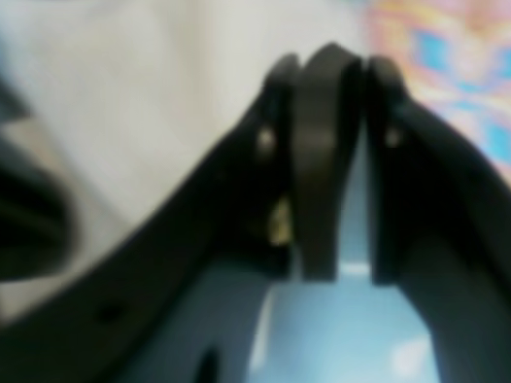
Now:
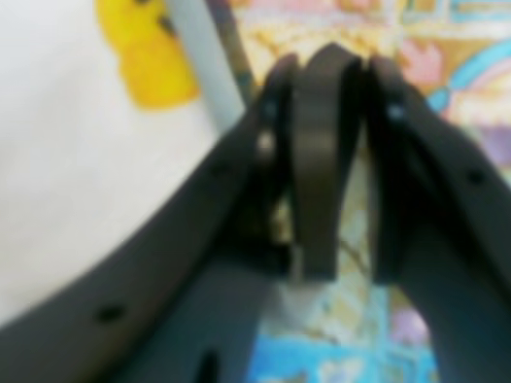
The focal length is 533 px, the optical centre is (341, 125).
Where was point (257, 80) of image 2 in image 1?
hidden
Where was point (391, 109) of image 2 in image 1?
on the gripper
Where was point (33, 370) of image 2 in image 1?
on the gripper
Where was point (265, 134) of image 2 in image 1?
on the gripper
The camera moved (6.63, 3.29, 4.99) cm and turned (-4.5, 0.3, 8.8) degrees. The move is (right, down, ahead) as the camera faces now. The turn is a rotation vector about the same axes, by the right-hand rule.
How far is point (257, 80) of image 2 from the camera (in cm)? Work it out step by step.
Same point in image 1: hidden, so can't triangulate
Depth by eye ~ 15.0 cm
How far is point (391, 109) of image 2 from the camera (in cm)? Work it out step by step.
Same point in image 1: it moves with the camera, so can't triangulate
Depth by eye ~ 9.6 cm
